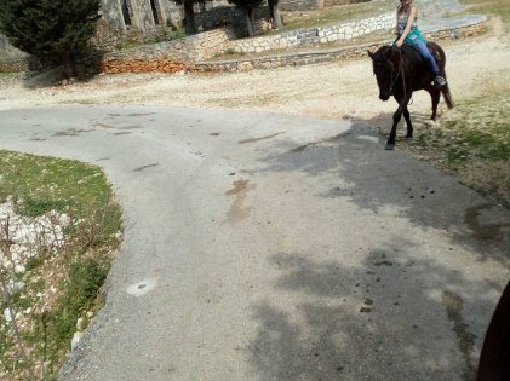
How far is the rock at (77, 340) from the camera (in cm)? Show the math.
Endpoints: (80, 331), (71, 350)
True size ≈ 23.0 cm
Size in pixels = √((80 - 71)² + (350 - 331)²) = 21 px
Focal length ≈ 450 px
Distance from the camera = focal length × true size / size in pixels = 450 × 23.0 / 21 = 492.9 cm
